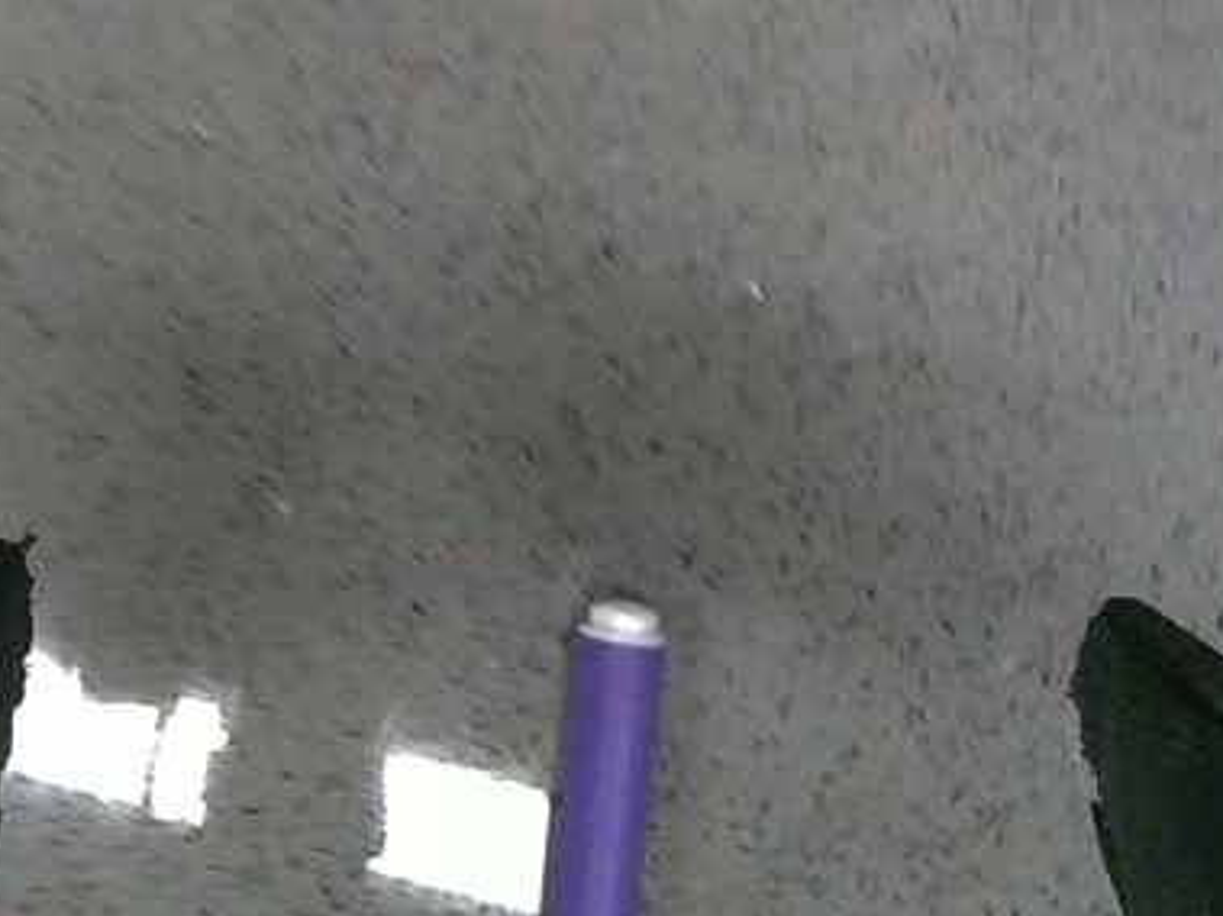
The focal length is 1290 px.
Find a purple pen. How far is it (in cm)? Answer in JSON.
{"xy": [621, 653], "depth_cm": 21.1}
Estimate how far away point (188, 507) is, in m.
0.217
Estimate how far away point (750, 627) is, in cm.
22.4
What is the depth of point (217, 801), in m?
0.210
